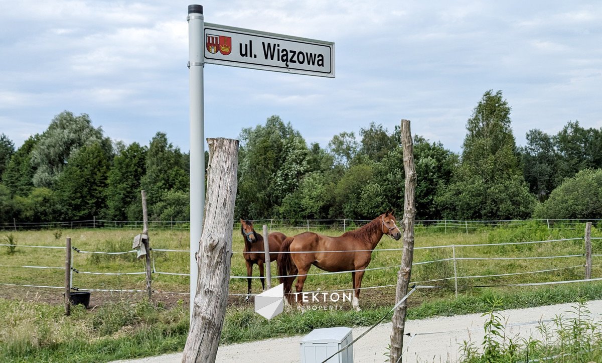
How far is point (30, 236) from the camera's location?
25.4 metres

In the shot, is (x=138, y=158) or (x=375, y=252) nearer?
(x=375, y=252)

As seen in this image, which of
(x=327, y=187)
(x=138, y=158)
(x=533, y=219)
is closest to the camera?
(x=533, y=219)

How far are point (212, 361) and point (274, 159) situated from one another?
3334cm

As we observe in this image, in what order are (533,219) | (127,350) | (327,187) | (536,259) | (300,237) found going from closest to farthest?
(127,350), (300,237), (536,259), (533,219), (327,187)

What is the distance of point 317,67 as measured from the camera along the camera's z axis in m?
4.05

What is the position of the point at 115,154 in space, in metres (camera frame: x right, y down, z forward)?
(-15.48, -2.26, 45.72)

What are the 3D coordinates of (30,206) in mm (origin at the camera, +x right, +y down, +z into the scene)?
(-16528, 1535, 33500)

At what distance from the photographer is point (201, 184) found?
3811 millimetres

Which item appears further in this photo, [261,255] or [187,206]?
[187,206]

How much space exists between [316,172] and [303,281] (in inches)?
1036

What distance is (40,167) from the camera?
131ft

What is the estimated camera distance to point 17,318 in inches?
237

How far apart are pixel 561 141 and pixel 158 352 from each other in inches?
1703

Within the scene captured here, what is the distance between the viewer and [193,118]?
380cm

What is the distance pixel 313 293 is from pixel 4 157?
44522 millimetres

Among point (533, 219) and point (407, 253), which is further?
point (533, 219)

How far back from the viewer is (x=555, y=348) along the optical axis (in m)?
4.39

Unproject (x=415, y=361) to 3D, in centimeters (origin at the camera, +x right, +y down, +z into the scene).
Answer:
(104, 162, 495)

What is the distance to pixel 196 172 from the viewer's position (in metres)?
3.79

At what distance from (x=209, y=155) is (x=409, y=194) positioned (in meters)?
1.27

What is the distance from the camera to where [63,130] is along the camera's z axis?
41250 mm

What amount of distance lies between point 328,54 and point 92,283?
8.51 metres
